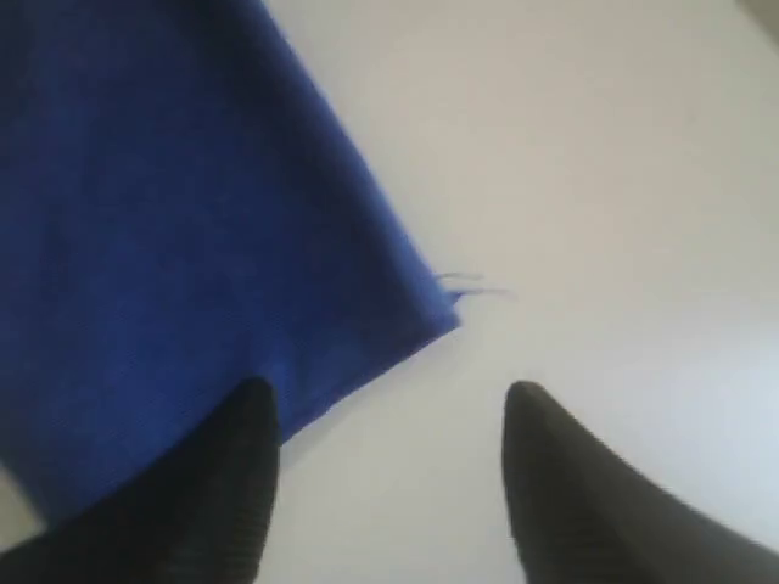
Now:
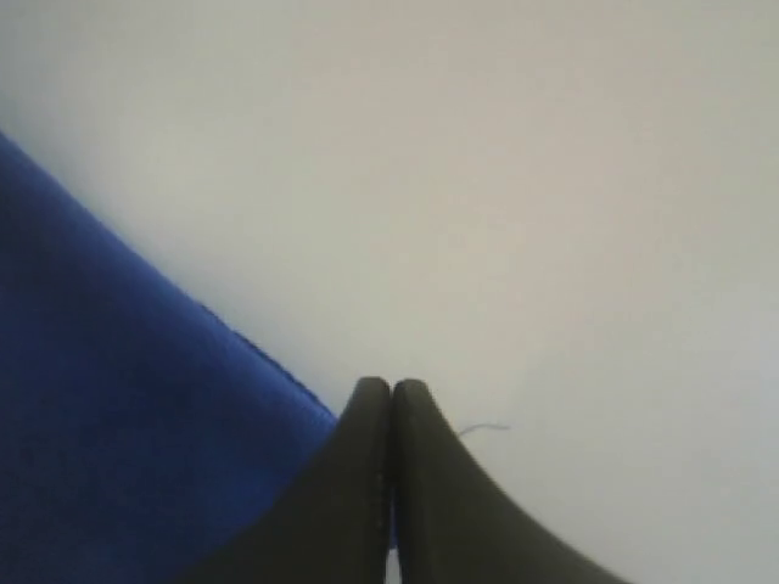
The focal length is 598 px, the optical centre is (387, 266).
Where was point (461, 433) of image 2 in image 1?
[472, 281]
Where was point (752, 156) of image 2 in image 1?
[664, 164]
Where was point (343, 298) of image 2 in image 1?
[415, 174]
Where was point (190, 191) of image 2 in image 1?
[325, 67]
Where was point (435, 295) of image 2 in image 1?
[473, 190]
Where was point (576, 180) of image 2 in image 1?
[569, 145]
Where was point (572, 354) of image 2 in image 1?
[546, 251]
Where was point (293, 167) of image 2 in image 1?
[399, 76]
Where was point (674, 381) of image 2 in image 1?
[598, 282]
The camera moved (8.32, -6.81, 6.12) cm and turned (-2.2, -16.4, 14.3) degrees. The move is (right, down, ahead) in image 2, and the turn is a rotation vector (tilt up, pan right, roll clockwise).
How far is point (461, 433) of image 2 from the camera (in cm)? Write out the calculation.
In image 1: (472, 281)
Lens distortion: small
Corrected for the turn = (472, 281) rotated by (2.2, 16.4, -14.3) degrees = (656, 212)
Parallax in y = 212 - 433 = -221 px
Pixels from centre = 212 - 266 = -54 px
Depth = (focal length * move down - pixels from centre * move ahead) / parallax = (598 * (-6.81) - (-54) * 6.12) / (-221) = (-4072.38 - (-330.48)) / (-221) = -3741.9 / (-221) = 16.9 cm
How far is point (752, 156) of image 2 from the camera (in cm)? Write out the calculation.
In image 1: (664, 164)
Lens distortion: small
Corrected for the turn = (664, 164) rotated by (2.2, 16.4, -14.3) degrees = (866, 14)
Parallax in y = 14 - 156 = -142 px
Pixels from centre = 14 - 266 = -252 px
Depth = (focal length * move down - pixels from centre * move ahead) / parallax = (598 * (-6.81) - (-252) * 6.12) / (-142) = (-4072.38 - (-1542.24)) / (-142) = -2530.14 / (-142) = 17.8 cm
